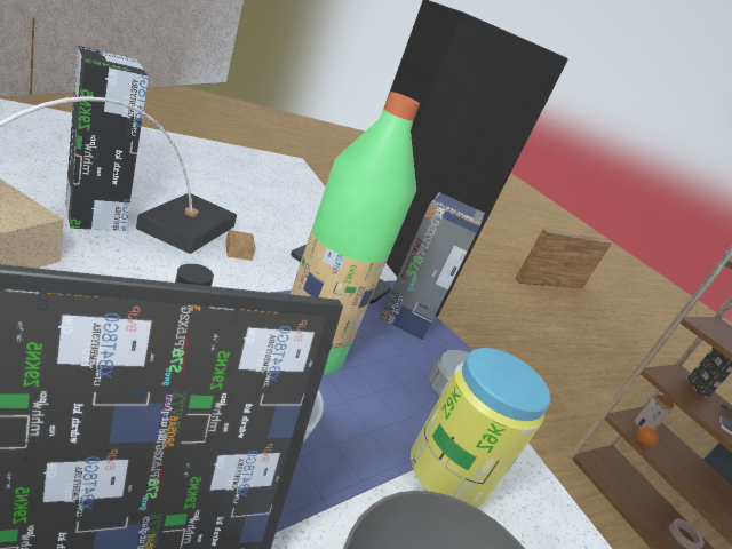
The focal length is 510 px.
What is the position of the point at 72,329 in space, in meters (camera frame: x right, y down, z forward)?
(-0.146, 0.028, 0.252)

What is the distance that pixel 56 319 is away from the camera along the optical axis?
0.25 metres

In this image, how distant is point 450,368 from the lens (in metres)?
0.62

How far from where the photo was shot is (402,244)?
2135 mm

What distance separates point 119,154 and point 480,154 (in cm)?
162.7

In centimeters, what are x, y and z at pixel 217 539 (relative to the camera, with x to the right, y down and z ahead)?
(-10.1, 18.0, 34.6)

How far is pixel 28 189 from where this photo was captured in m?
0.71

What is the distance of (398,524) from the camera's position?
1.381 feet

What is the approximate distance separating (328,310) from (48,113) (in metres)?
0.92

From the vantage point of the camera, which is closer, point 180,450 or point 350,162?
point 180,450

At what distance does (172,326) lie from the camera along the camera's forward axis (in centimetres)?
27.1

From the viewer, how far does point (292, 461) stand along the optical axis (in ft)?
1.13

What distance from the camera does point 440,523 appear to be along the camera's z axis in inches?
17.09

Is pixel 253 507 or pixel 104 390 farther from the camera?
pixel 253 507

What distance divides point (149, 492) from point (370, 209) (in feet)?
0.97

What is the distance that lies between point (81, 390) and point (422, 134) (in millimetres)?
1738

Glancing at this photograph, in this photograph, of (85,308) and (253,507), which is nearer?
(85,308)
